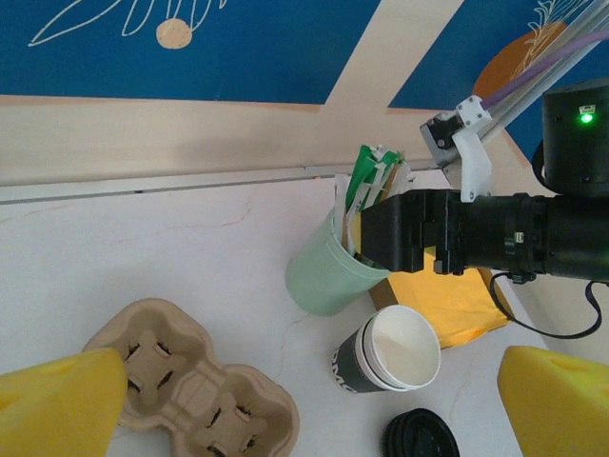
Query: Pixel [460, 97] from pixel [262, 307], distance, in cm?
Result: 51 cm
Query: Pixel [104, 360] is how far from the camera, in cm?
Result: 9 cm
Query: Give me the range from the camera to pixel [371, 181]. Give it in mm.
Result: 413 mm
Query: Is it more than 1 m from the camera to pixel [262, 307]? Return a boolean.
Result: false
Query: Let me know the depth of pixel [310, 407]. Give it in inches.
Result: 18 in
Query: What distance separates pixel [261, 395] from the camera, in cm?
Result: 37 cm
